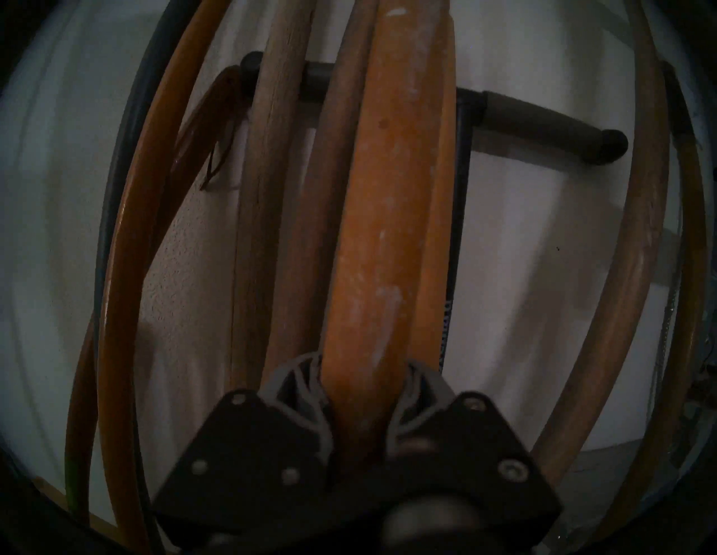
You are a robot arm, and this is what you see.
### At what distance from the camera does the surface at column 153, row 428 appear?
28.1cm, roughly.

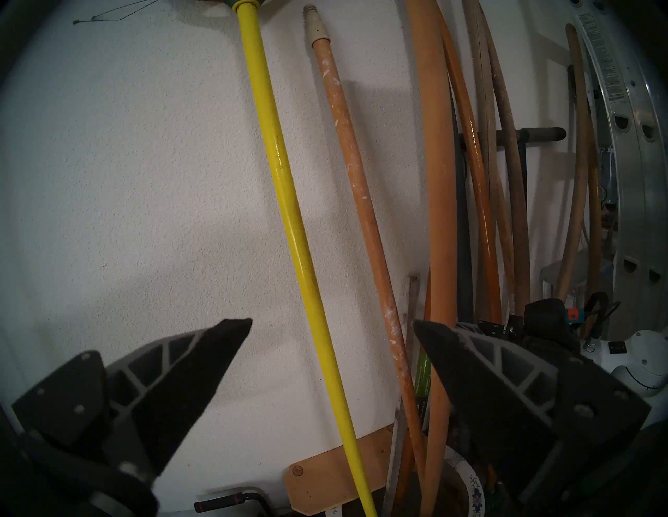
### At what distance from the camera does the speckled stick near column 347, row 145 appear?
33.5cm, roughly.

